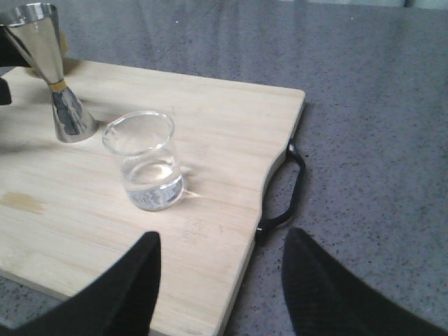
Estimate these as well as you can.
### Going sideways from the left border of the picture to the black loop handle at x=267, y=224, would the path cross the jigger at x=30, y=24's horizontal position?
Yes

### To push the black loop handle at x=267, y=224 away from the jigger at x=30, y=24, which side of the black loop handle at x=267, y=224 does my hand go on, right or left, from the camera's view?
Left

